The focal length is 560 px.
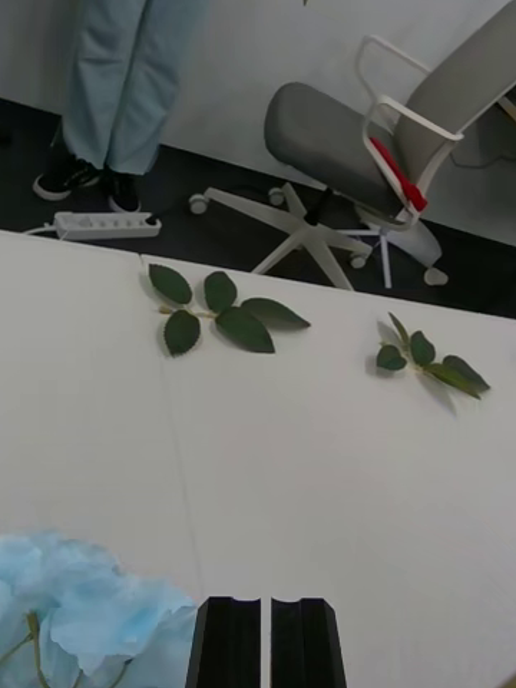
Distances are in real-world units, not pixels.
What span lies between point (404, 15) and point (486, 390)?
1.766 metres

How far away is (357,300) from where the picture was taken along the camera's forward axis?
60.4cm

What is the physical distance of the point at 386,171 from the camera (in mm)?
1495

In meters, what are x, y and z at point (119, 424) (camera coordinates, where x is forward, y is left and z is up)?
(0.376, 0.092, -0.054)

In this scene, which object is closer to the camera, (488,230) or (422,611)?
(422,611)

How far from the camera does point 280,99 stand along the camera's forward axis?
1.628m

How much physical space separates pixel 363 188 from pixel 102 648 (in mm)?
1483

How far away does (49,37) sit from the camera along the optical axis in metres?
1.674

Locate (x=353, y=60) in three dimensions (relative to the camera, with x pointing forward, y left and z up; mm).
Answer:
(1966, -339, 1011)

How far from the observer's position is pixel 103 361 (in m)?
0.404

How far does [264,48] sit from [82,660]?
6.542 ft

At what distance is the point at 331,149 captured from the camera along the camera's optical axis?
4.999 feet

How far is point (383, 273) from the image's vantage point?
221.8cm

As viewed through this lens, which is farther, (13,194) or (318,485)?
(13,194)

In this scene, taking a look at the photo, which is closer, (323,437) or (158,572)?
(158,572)

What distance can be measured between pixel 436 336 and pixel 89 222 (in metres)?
1.207

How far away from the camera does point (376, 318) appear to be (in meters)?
0.597
